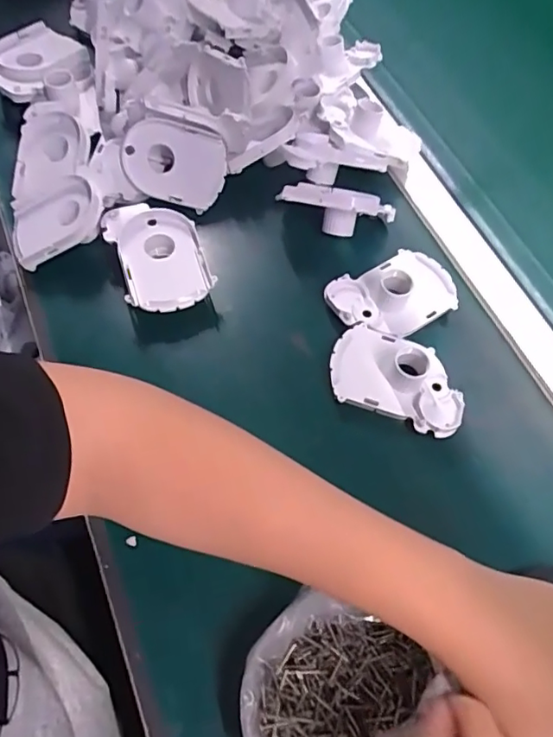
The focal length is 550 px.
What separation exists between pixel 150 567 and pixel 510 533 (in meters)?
0.24

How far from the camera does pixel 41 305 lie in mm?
446

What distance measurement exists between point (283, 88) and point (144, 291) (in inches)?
9.13

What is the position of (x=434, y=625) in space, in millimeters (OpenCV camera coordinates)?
(73, 118, 250)

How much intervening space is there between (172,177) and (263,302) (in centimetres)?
14.2

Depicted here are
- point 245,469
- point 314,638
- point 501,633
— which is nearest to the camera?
point 501,633

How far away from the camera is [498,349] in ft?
1.56

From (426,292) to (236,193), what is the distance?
0.622ft

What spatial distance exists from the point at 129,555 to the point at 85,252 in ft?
0.81

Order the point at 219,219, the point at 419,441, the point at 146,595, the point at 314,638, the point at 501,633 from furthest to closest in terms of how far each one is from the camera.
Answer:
the point at 219,219, the point at 419,441, the point at 146,595, the point at 314,638, the point at 501,633

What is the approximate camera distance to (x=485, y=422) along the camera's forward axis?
42.4 cm

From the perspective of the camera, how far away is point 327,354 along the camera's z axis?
0.42 m

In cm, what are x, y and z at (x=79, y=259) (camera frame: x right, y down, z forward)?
(-16.3, -9.0, 45.6)

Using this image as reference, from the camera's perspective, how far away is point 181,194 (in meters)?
0.48

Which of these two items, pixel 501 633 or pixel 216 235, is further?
pixel 216 235

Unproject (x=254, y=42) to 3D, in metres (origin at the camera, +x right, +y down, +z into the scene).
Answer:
(-0.021, -0.308, 0.521)

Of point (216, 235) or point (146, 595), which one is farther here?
point (216, 235)

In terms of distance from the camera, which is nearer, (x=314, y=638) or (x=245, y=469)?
(x=245, y=469)

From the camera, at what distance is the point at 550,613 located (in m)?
0.24

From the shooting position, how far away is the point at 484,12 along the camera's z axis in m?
1.36

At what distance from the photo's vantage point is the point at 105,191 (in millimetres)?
458

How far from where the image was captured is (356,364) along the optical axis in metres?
0.42

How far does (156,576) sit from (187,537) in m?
0.08
